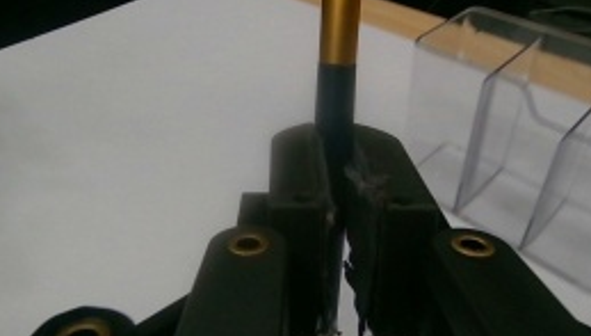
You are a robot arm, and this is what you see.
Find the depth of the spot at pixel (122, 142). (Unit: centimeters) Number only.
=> 37.0
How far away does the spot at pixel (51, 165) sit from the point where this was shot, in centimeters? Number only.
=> 35.4
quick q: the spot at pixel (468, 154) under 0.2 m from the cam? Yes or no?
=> No
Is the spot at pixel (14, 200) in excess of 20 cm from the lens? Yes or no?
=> Yes
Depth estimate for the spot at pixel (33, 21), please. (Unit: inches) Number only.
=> 38.6
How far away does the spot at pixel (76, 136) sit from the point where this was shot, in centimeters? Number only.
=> 37.9
